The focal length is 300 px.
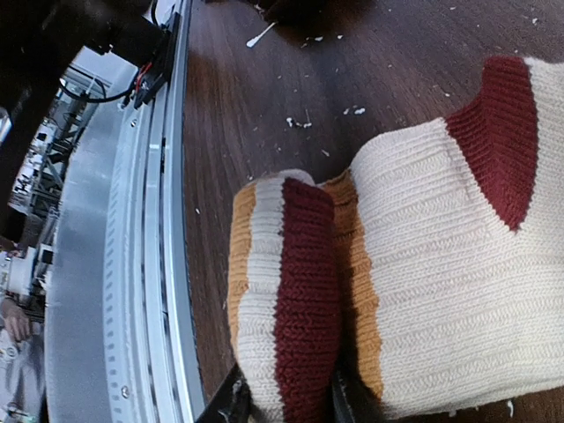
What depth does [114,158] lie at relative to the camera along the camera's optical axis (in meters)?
0.337

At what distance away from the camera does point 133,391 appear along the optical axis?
0.550ft

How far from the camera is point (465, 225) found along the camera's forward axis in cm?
7.3

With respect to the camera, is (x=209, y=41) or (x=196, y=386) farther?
(x=209, y=41)

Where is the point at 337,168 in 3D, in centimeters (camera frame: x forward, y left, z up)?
(12.1, -2.1, 1.7)

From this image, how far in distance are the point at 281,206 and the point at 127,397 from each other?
20.0 centimetres

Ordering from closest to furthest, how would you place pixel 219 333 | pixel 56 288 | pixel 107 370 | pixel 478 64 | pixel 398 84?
pixel 478 64 < pixel 398 84 < pixel 219 333 < pixel 107 370 < pixel 56 288

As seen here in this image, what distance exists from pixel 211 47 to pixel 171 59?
91 mm

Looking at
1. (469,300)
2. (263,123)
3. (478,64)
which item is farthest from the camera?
(263,123)

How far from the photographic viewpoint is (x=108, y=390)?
19.5 cm

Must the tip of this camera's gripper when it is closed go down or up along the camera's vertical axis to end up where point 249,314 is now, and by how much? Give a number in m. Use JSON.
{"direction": "up", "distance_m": 0.027}

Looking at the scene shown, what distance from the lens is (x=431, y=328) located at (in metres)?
0.066

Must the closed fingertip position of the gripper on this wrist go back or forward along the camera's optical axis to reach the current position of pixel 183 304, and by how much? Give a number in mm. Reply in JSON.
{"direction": "forward", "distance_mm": 70}

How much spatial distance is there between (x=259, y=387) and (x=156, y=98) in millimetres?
325

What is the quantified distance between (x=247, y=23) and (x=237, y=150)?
0.136 m

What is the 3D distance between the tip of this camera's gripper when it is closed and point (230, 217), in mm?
87

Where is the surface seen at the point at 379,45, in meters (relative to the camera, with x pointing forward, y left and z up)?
(0.126, -0.045, 0.080)

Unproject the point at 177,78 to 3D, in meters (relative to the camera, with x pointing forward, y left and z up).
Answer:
(0.278, 0.113, 0.136)

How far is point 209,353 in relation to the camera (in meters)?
0.137

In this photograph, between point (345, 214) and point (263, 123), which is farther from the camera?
point (263, 123)

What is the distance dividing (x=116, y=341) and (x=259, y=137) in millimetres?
197

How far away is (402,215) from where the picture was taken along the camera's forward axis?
0.082 m

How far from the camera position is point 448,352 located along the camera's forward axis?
0.062 meters

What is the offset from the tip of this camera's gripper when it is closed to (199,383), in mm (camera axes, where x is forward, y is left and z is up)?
(44, 47, -38)

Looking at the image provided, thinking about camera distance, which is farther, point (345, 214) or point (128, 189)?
point (128, 189)

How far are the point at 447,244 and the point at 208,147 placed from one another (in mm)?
160

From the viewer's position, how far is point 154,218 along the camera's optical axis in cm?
21.1
